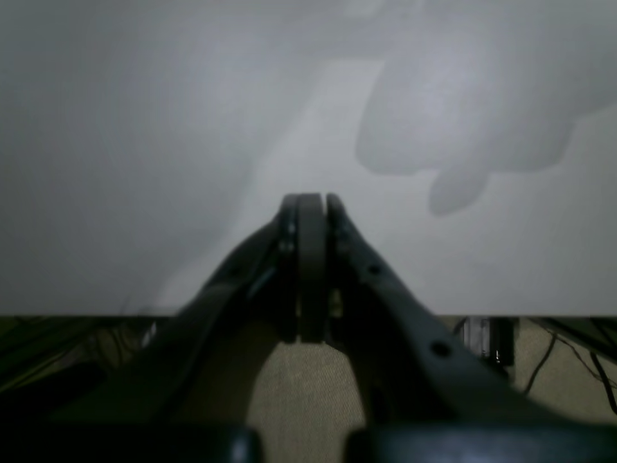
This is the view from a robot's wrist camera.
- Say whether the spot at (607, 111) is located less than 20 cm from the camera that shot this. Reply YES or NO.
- YES
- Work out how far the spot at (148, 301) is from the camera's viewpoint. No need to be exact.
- I'd say 16 cm.
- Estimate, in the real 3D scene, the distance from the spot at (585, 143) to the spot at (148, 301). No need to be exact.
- 20 cm
